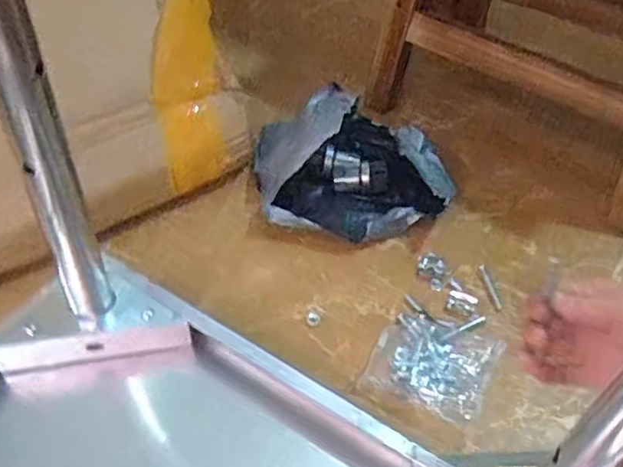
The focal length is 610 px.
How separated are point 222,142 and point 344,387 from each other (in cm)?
31.3

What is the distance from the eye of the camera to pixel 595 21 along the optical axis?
818mm

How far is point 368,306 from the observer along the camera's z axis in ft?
2.077

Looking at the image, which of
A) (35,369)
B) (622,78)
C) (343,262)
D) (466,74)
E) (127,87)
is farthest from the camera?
(127,87)

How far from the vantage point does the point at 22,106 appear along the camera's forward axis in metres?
0.404

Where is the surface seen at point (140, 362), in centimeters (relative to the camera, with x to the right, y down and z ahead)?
(-15.8, 12.0, 57.9)

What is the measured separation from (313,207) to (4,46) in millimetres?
423

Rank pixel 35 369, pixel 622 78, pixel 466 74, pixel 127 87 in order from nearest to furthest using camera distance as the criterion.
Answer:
pixel 35 369 < pixel 466 74 < pixel 622 78 < pixel 127 87

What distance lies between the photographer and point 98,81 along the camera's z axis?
3.773 feet

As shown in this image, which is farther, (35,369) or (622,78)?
(622,78)

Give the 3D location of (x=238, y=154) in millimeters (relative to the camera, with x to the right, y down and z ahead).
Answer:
(-84, -92, 715)

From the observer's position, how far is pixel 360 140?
0.751 m

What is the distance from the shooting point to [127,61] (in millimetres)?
1115

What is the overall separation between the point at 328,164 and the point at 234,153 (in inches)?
4.58

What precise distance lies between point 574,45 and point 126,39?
0.737m

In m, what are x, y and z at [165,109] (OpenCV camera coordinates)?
(-0.159, -0.137, 0.683)

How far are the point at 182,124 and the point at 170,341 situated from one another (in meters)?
0.253

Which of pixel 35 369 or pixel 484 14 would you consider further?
pixel 484 14

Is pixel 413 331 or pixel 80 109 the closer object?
pixel 413 331

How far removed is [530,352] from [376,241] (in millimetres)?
340

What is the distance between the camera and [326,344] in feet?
1.956

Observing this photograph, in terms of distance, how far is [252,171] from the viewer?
29.34 inches

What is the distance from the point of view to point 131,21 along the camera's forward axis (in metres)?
1.050
